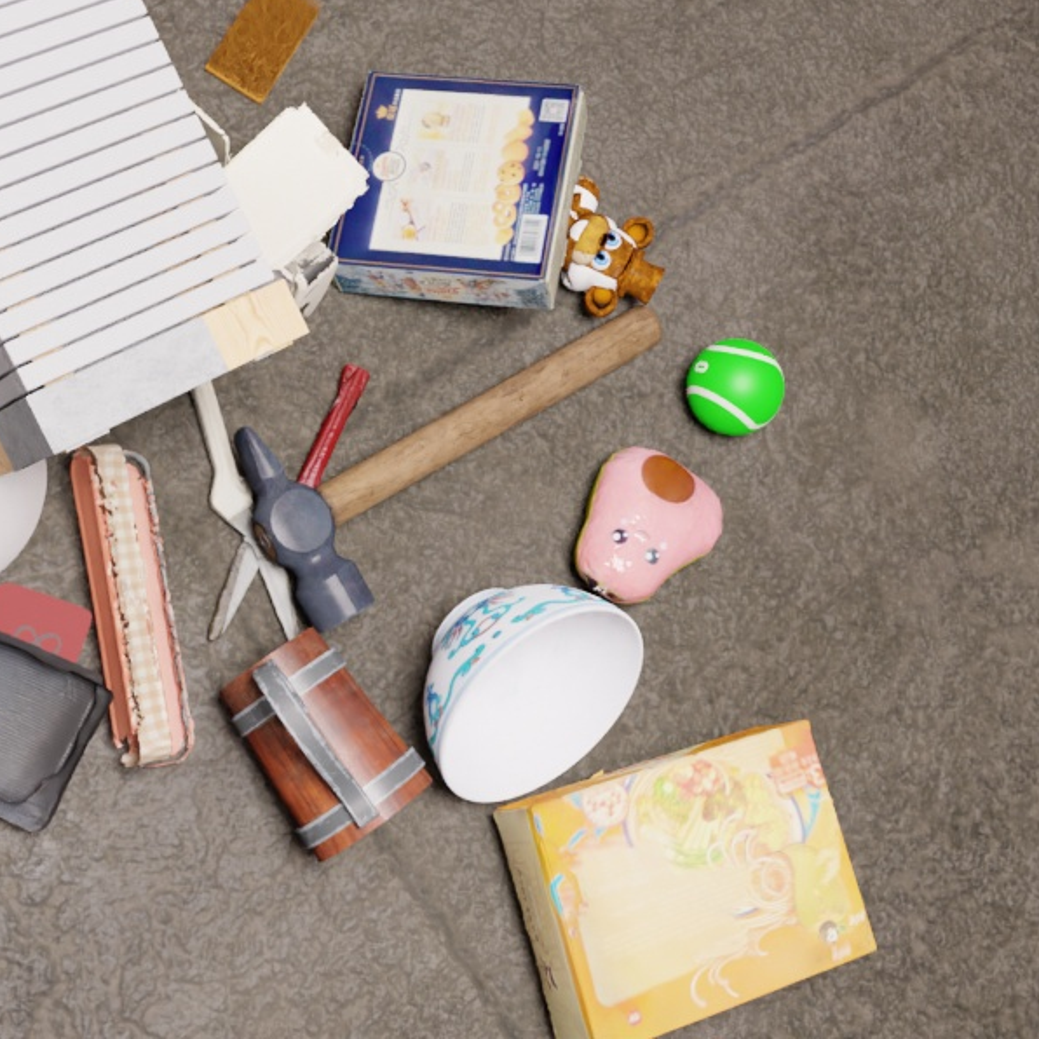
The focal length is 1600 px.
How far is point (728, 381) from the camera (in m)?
1.046
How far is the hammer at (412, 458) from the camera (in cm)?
101.6
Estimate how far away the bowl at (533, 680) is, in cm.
95.5
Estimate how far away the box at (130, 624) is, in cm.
91.3
